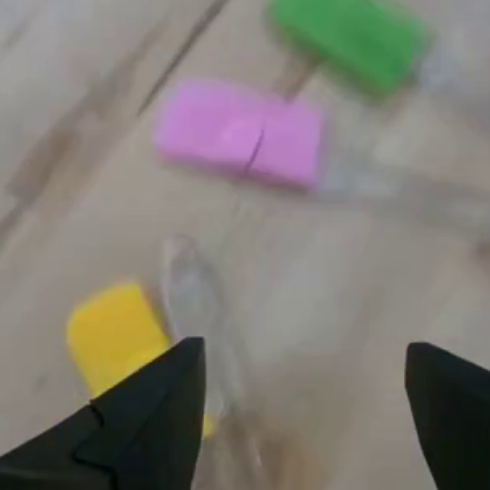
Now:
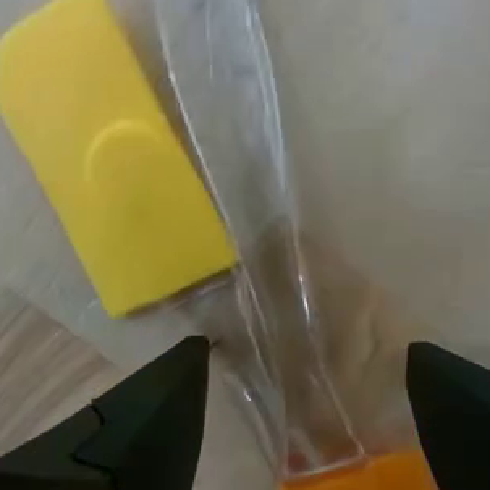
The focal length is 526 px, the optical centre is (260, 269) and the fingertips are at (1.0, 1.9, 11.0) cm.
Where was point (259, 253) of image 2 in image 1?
[226, 425]
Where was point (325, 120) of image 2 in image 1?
[260, 349]
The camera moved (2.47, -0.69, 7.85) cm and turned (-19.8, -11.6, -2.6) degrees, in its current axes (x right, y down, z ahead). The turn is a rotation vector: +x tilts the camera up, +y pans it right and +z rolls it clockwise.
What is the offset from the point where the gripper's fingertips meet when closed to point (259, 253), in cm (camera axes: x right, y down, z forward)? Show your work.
In image 1: (226, 425)
Lens distortion: small
Without the rotation = (226, 425) rotated by (19.8, 11.6, 2.6) degrees = (331, 239)
Disparity in x = 331 - 259 = 72 px
Pixels from centre = 331 - 260 = 71 px
Depth = (focal length * move right - pixels from centre * move ahead) / disparity = (526 * 2.47 - 71 * 7.85) / 72 = (1299.22 - 557.35) / 72 = 741.87 / 72 = 10.3 cm
Right of the camera = (x - centre x) * depth / focal length = (259 - 260) * 10.3 / 526 = 0.0 cm
Down from the camera = (y - centre y) * depth / focal length = (253 - 269) * 10.3 / 526 = -0.3 cm
Offset = (right, down, depth) - fingertips = (0.0, -0.3, 10.3) - (1.0, 1.9, 11.0) = (-1.0, -2.2, -0.7) cm
Between the fingers? no
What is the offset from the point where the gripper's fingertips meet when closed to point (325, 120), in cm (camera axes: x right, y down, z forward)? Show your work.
In image 1: (260, 349)
Lens distortion: small
Without the rotation = (260, 349) rotated by (19.8, 11.6, 2.6) degrees = (370, 167)
Disparity in y = 167 - 120 = 47 px
Pixels from centre = 167 - 269 = -102 px
Depth = (focal length * move down - pixels from centre * move ahead) / disparity = (526 * (-0.69) - (-102) * 7.85) / 47 = (-362.94 - (-800.7)) / 47 = 437.76 / 47 = 9.3 cm
Right of the camera = (x - centre x) * depth / focal length = (325 - 260) * 9.3 / 526 = 1.1 cm
Down from the camera = (y - centre y) * depth / focal length = (120 - 269) * 9.3 / 526 = -2.6 cm
Offset = (right, down, depth) - fingertips = (1.1, -2.6, 9.3) - (1.0, 1.9, 11.0) = (0.1, -4.5, -1.7) cm
Between the fingers? no
